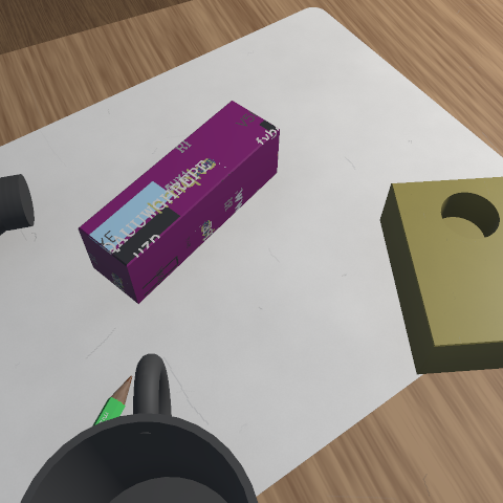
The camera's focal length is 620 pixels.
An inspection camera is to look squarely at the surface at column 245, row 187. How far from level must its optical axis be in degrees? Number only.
0
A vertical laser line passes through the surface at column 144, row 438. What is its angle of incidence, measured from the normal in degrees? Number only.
90
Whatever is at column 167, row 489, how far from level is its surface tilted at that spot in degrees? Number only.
0
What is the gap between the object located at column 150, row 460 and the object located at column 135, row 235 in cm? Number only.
5.6
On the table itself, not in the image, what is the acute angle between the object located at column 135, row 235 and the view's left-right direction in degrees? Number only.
50
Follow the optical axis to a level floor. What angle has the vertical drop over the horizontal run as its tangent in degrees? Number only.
57
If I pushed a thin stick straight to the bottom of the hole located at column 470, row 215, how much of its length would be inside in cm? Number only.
2.3
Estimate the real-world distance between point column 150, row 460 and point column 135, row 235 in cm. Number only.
11.2
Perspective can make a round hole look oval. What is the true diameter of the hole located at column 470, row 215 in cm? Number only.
3.1
